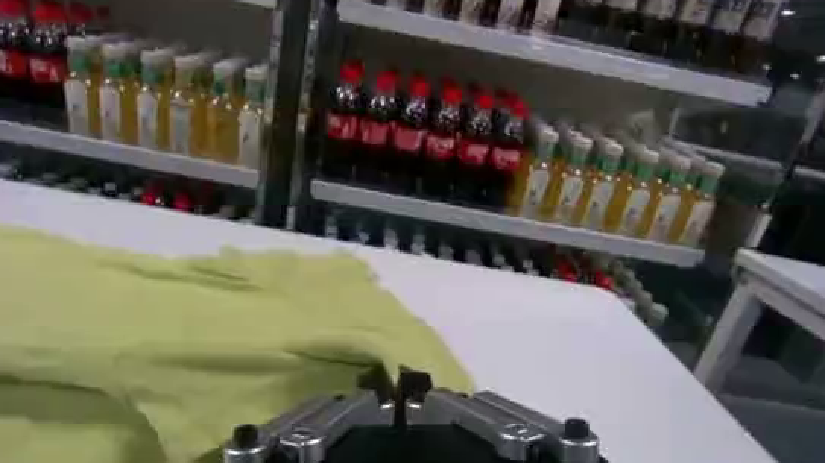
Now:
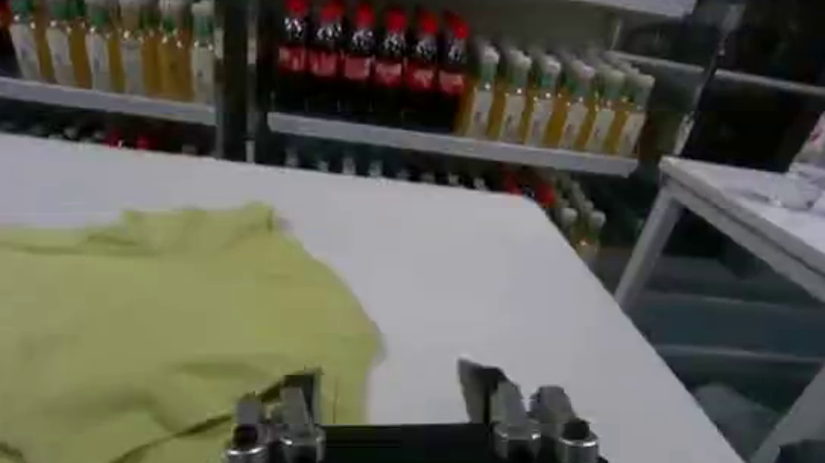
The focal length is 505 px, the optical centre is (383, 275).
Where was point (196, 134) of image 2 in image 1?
[237, 197]
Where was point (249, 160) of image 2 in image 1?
[289, 227]
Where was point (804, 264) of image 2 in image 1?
out of view
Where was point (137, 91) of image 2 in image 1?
[182, 151]
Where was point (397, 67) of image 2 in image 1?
[450, 141]
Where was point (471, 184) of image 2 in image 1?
[520, 266]
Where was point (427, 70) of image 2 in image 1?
[482, 145]
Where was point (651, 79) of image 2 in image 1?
[719, 168]
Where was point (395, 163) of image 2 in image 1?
[440, 239]
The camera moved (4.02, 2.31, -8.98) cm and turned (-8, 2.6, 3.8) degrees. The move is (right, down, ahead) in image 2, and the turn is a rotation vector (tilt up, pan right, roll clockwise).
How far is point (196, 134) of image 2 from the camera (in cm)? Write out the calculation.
Same point in image 1: (237, 197)
Lens distortion: small
Corrected for the turn = (237, 197) rotated by (8, -2.6, -3.8) degrees = (199, 132)
Shift in x = 199 − 196 = 3 px, too small to triangulate
Depth by eye ≈ 130.4 cm
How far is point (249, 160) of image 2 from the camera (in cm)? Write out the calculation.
Same point in image 1: (289, 227)
Lens distortion: small
Corrected for the turn = (289, 227) rotated by (8, -2.6, -3.8) degrees = (257, 161)
Shift in x = 257 − 249 = 8 px, too small to triangulate
Depth by eye ≈ 109.3 cm
